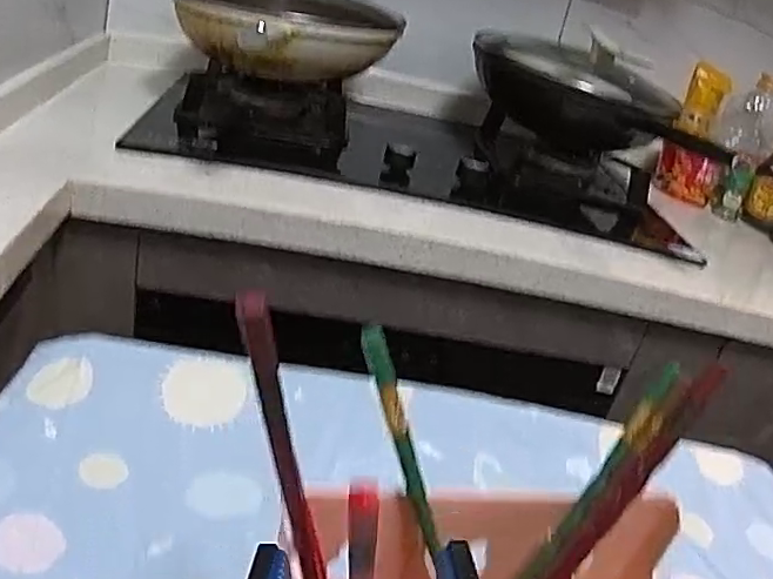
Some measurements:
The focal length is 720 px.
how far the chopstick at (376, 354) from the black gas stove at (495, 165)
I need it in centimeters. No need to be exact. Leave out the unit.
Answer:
80
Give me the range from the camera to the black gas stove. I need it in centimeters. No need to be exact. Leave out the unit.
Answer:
98
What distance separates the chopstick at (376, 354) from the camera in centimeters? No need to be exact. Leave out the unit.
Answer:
26
